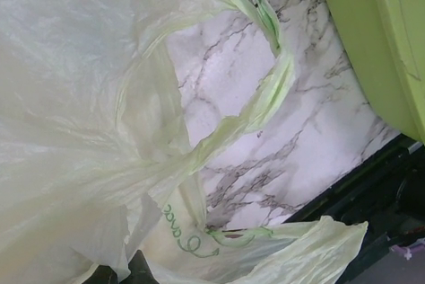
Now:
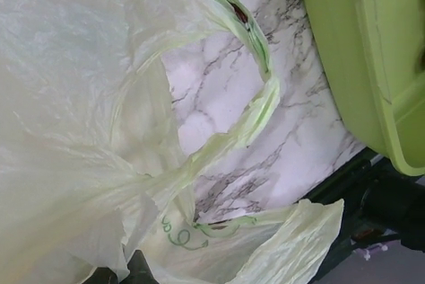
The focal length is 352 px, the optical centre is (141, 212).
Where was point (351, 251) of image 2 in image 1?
[387, 248]
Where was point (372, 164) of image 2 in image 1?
[410, 152]
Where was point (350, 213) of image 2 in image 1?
[382, 208]
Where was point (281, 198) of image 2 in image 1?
[301, 191]
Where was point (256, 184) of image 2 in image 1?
[271, 177]
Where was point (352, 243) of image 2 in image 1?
[388, 239]
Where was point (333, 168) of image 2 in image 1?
[361, 157]
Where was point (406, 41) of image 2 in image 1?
out of view
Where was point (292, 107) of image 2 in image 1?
[309, 91]
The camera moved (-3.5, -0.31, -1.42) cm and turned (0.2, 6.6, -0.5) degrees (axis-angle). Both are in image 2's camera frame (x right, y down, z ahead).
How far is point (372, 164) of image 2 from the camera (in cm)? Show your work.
Same point in image 1: (410, 152)
Lens distortion: too large to triangulate
Depth by eye ≈ 44.1 cm
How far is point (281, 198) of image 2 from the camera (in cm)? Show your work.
Same point in image 1: (301, 191)
Lens distortion: small
With the camera's turn undone = (301, 191) rotated by (-0.2, -6.6, 0.5) degrees = (254, 194)
Shift in x = 254 - 281 = -27 px
Pixels from centre = 254 - 141 = 113 px
Depth = (focal length * move right - pixels from centre * move ahead) / shift = (352 * (-3.5) - 113 * (-1.42)) / (-27) = (-1232 - (-160.46)) / (-27) = -1071.54 / (-27) = 39.7 cm
